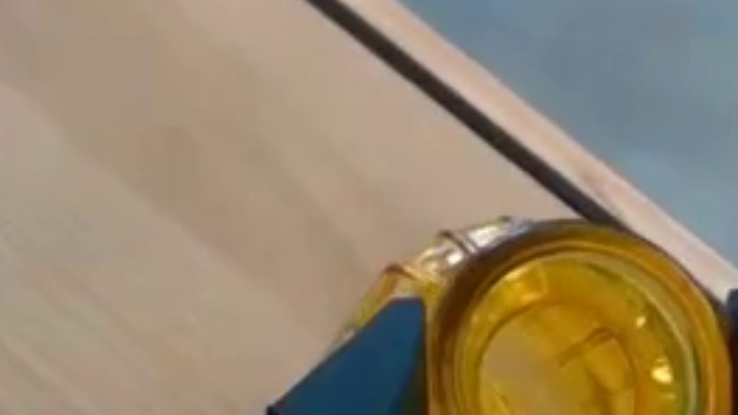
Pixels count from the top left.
Q1. camera to the amber vase at x=571, y=391 longer than camera to the spot at x=495, y=96?
A1. no

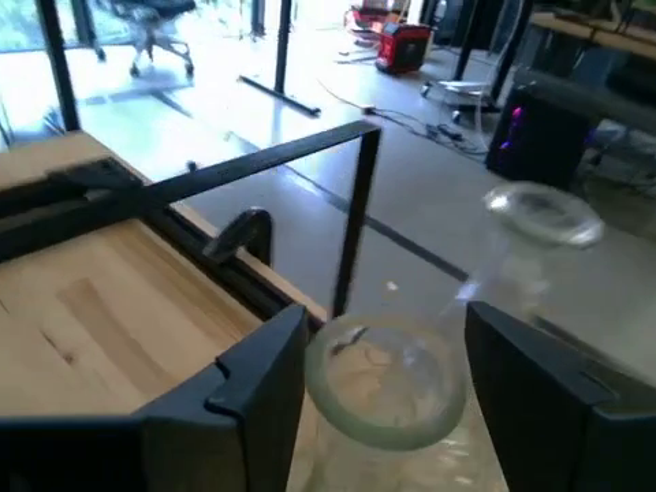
Q2. camera to the spot at x=559, y=465 longer than camera to the spot at x=484, y=391?
A2. no

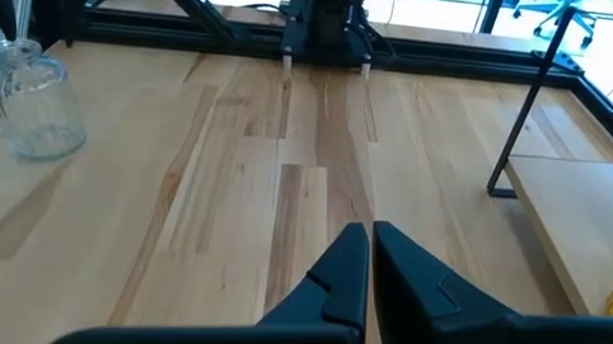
Q3. camera to the spot at x=469, y=10 longer than camera to the spot at x=401, y=127?
A3. yes

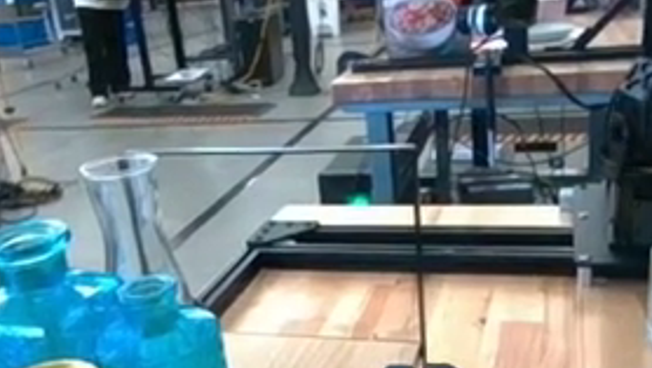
Q4. camera to the spot at x=503, y=76 longer than camera to the spot at x=34, y=45?
A4. no

